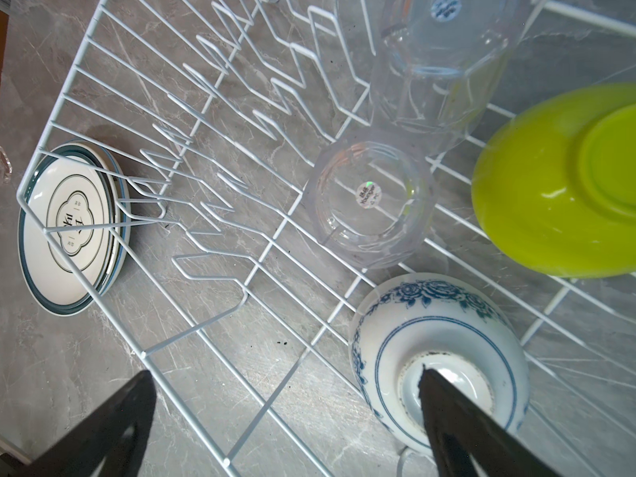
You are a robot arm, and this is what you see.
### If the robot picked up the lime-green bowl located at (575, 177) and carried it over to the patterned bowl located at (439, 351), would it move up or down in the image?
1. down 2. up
1

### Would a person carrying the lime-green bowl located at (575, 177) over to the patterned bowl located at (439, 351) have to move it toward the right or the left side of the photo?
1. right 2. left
2

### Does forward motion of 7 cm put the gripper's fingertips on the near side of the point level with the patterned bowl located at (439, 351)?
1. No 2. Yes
1

